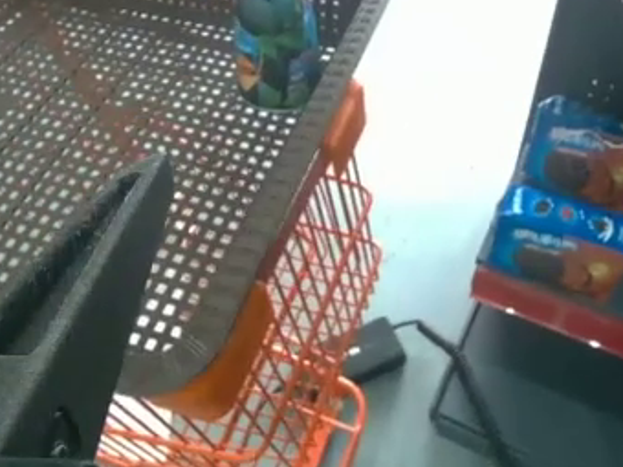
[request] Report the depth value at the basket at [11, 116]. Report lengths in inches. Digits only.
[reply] 18.1
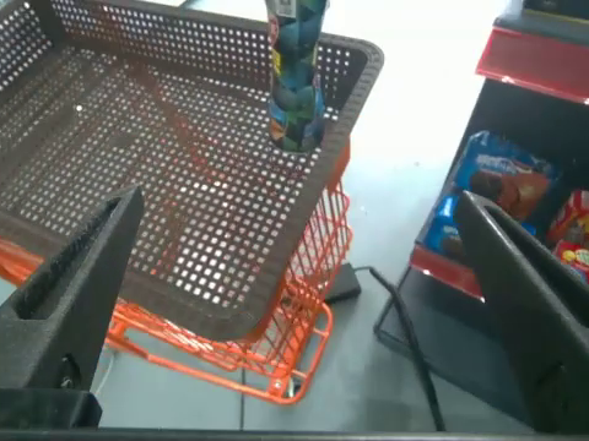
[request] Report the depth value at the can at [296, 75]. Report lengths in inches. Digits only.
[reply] 14.1
